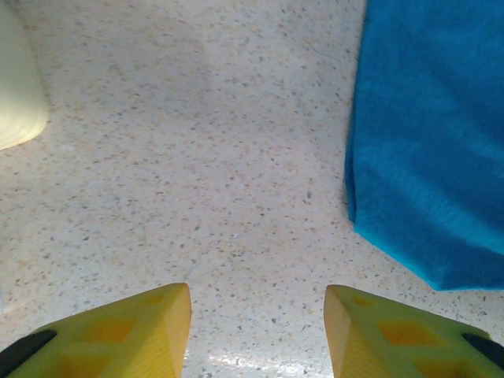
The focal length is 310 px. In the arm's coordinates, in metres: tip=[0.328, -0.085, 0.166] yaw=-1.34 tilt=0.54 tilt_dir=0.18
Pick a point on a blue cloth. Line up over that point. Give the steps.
Blue cloth: at (433, 142)
Spot straight below the gripper: (251, 243)
Offset right in the picture ~ 0.148 m
Offset up in the picture ~ 0.081 m
Picture right, in the arm's axes = (cos(yaw), sin(yaw)) = (cos(-1.34), sin(-1.34)) = (0.229, -0.973)
Picture up, in the arm's axes = (-sin(yaw), cos(yaw)) = (0.973, 0.229)
Move = offset right * picture right + offset up * picture up = 0.148 * (0.229, -0.973) + 0.081 * (0.973, 0.229) = (0.113, -0.125) m
Goal = tip + move = (0.328, -0.085) + (0.113, -0.125) = (0.441, -0.210) m
Length of the move = sqrt(0.113**2 + (-0.125)**2) = 0.169 m
Lined up already (within 0.02 m)? 0.169 >= 0.02, so no
